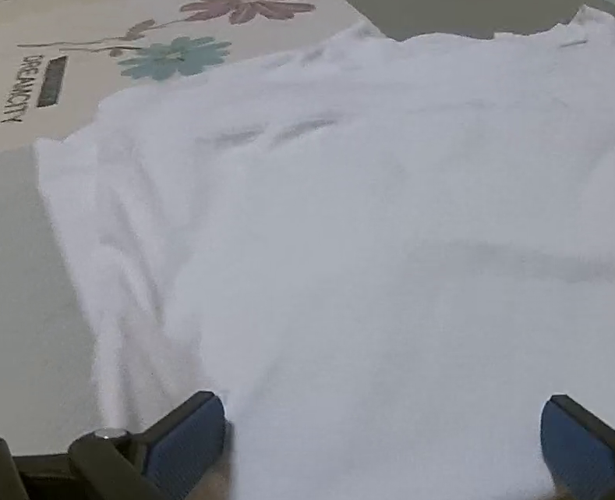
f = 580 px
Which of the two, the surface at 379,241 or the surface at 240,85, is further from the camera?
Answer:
The surface at 240,85
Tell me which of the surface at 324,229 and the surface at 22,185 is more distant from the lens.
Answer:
The surface at 22,185
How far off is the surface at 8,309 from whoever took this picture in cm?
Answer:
Approx. 19.6 cm
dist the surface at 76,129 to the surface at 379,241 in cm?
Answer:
Approx. 18.6 cm
